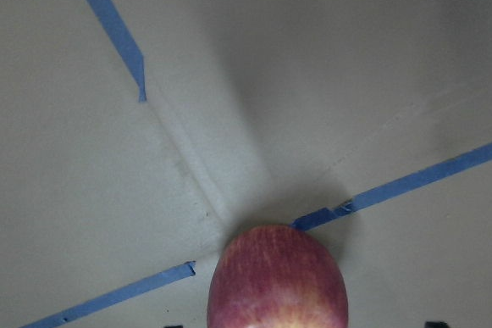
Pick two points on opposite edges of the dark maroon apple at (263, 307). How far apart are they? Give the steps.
Real size ≈ 6.8 cm
Opposite edges: (207, 307), (346, 307)
Apparent size = 346 − 207 = 139 px
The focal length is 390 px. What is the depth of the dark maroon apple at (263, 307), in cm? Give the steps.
Distance from the camera = focal length × real size / apparent size = 390 × 6.8 / 139 = 19.1 cm
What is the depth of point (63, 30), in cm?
18.1
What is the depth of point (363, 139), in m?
0.203
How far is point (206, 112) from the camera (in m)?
0.197
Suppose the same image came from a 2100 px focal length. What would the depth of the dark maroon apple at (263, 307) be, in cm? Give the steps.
Distance from the camera = focal length × real size / apparent size = 2100 × 6.8 / 139 = 102.7 cm
